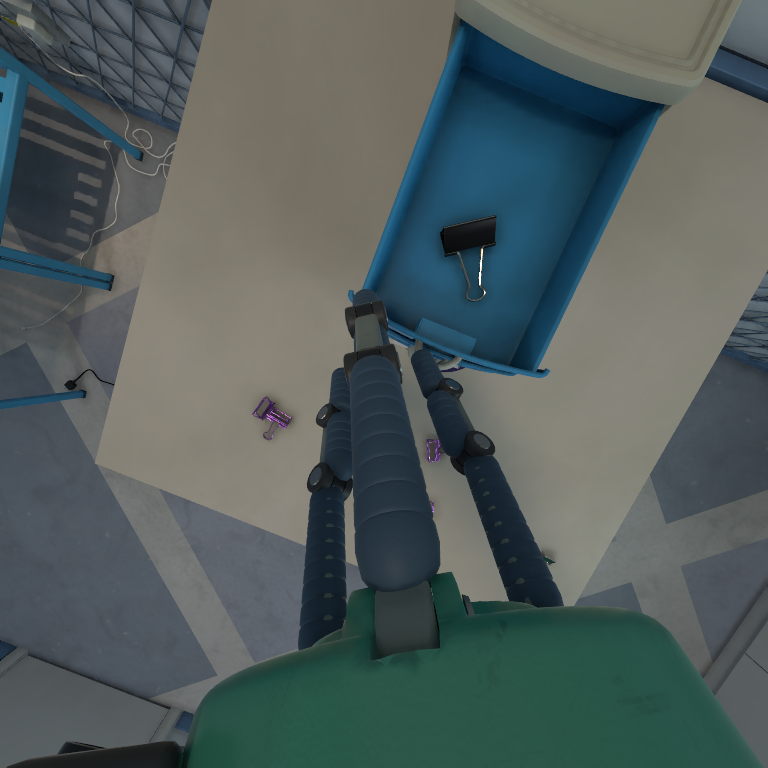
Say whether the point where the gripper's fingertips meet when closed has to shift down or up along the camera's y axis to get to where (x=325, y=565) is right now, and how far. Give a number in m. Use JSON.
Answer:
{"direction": "down", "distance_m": 0.083}

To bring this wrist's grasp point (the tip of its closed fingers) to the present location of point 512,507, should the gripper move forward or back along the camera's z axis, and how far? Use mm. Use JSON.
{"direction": "back", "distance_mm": 70}

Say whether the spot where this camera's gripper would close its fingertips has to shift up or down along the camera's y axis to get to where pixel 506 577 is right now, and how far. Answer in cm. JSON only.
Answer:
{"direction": "down", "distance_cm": 8.0}

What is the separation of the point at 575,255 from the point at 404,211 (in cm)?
13.8

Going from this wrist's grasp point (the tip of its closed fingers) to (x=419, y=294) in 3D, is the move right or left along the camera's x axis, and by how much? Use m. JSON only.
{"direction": "right", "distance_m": 0.034}

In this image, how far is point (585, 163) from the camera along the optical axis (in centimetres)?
22.3

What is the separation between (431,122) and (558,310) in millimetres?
163

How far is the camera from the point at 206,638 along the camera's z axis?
4.507 ft

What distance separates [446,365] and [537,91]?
0.225 m

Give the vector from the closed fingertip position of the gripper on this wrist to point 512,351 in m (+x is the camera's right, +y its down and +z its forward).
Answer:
(0.117, -0.012, 0.070)

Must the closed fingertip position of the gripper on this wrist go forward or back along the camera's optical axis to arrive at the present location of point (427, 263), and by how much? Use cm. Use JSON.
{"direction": "forward", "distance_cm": 6.4}

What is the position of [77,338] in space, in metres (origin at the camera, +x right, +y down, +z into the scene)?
(-1.323, -0.196, 1.195)

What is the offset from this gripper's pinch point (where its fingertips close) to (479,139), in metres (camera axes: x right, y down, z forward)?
(0.081, -0.182, 0.049)

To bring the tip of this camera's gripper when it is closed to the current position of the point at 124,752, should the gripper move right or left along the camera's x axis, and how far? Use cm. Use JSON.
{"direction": "left", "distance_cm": 3.3}

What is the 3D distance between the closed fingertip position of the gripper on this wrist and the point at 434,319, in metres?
0.094

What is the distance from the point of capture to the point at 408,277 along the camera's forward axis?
241 mm

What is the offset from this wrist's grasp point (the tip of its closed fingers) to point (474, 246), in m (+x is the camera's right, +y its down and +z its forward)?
(0.078, -0.097, 0.053)

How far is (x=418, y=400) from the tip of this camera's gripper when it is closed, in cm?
24.3

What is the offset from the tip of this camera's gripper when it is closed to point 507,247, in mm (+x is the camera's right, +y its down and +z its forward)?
(108, -99, 59)

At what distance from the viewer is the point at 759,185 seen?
0.353 meters
